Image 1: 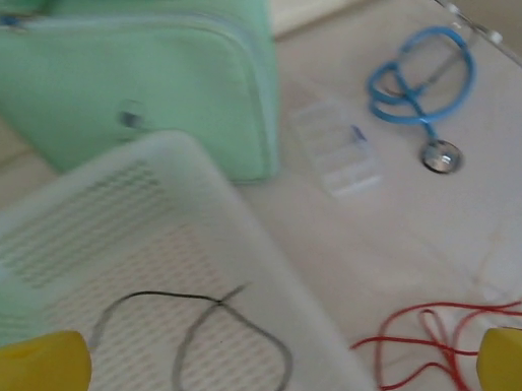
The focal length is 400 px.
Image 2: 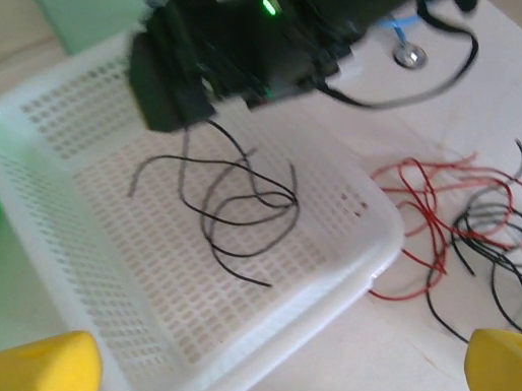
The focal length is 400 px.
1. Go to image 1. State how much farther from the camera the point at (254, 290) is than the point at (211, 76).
5.1 centimeters
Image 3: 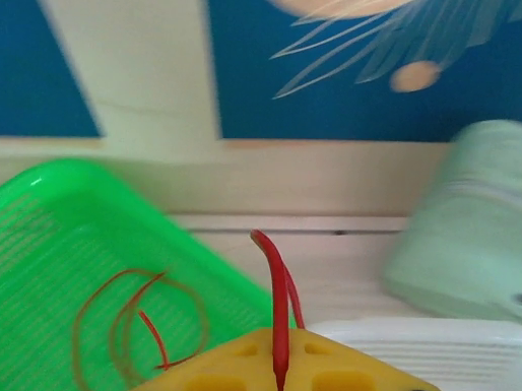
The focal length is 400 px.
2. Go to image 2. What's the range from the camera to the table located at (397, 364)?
37.8 centimeters
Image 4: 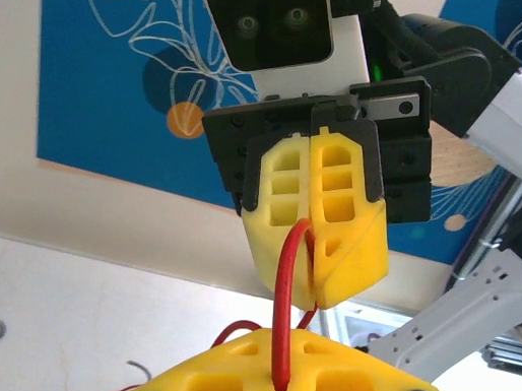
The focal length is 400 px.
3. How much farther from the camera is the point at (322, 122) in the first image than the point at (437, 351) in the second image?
10.0 centimeters
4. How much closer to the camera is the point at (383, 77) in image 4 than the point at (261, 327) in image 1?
14.0 centimeters
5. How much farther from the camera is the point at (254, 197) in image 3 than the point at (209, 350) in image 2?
14.5 centimeters
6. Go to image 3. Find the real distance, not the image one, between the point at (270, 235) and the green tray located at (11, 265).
30.9 centimeters
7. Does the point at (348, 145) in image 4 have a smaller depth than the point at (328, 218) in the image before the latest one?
yep
